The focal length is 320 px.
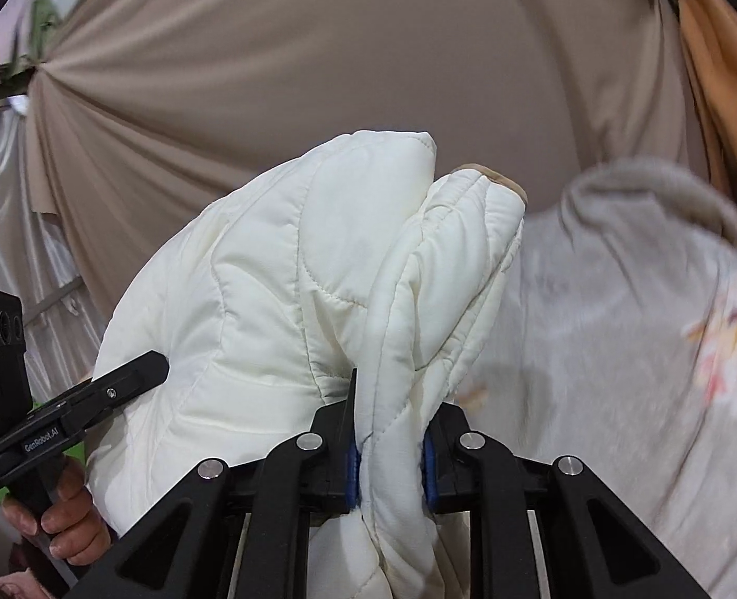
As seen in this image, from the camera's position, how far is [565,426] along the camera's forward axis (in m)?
0.252

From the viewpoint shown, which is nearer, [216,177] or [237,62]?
[237,62]

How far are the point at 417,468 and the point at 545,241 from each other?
1.634 feet

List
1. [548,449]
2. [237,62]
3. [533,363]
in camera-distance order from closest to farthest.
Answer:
[548,449] → [533,363] → [237,62]

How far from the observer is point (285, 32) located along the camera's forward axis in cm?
37.1

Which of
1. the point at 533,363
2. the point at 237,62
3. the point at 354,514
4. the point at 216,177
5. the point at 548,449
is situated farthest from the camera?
the point at 216,177

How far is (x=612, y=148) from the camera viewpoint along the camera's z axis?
14.18 inches

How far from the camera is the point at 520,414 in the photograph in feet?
0.953

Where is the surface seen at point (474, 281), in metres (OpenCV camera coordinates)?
(0.034, -0.006, 0.099)

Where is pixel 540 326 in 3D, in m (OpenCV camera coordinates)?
(0.216, 0.035, 0.365)

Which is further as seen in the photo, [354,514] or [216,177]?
[216,177]

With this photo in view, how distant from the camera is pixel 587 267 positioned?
380 millimetres

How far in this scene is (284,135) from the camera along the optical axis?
48.8 centimetres

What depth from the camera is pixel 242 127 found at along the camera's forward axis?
19.00 inches

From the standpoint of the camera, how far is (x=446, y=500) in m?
0.064

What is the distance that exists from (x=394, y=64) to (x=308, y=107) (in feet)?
0.515

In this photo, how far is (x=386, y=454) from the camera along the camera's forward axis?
0.077 meters

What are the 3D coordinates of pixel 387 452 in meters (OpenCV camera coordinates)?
(0.005, 0.040, 0.077)

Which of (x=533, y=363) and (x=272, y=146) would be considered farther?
(x=272, y=146)

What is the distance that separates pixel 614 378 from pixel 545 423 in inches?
3.67

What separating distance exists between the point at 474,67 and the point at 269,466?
0.545 metres

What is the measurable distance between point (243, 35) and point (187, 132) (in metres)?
0.222

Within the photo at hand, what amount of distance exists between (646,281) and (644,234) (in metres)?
0.076
